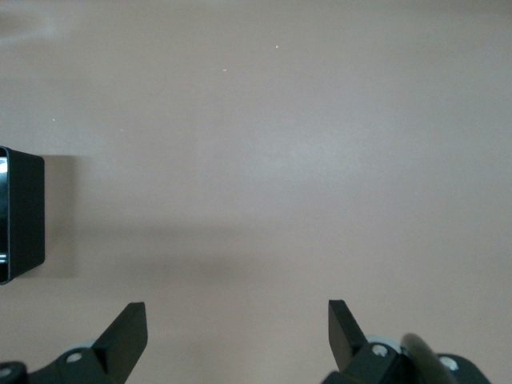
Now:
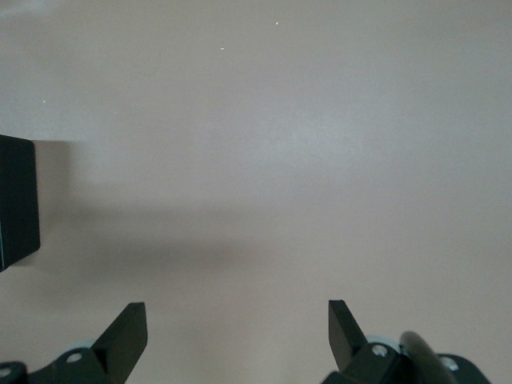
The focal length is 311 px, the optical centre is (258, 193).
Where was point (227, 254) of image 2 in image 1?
[228, 267]
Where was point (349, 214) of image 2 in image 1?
[347, 229]
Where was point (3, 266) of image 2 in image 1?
[8, 278]
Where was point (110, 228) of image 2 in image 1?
[114, 242]
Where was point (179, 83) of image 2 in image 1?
[183, 102]
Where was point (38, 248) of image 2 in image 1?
[42, 261]
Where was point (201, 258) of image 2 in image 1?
[202, 272]
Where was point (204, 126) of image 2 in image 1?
[207, 143]
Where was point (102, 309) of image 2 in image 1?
[103, 322]
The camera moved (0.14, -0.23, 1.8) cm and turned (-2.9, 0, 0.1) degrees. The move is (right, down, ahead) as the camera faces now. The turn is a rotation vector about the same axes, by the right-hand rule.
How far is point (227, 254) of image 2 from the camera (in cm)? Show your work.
Same point in image 1: (228, 267)
Lens distortion: small
Without the rotation = (228, 267) rotated by (2.9, 0, -0.1) degrees = (228, 251)
Parallax in y = 251 - 254 = -3 px, too small to triangulate
Estimated depth: about 62.0 cm
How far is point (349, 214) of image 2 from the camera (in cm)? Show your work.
Same point in image 1: (347, 229)
Lens distortion: small
Without the rotation = (347, 229) rotated by (2.9, 0, -0.1) degrees = (347, 213)
Parallax in x = 347 - 349 = -2 px, too small to triangulate
Estimated depth: about 60.9 cm
